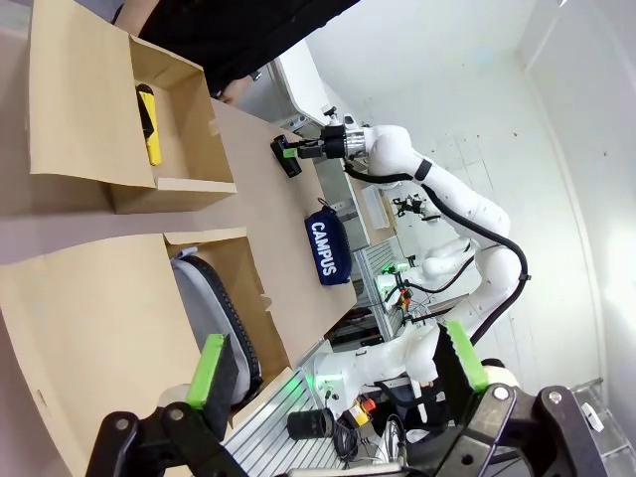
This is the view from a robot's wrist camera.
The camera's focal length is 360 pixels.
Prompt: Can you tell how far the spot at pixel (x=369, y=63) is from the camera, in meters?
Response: 2.797

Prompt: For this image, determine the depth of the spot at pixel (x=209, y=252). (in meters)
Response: 0.572

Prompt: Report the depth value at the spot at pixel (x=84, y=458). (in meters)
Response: 0.218

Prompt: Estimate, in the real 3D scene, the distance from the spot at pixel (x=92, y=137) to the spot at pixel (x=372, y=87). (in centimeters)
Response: 327.4

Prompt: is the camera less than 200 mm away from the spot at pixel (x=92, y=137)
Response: No.

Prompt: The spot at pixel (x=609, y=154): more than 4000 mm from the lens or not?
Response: No.

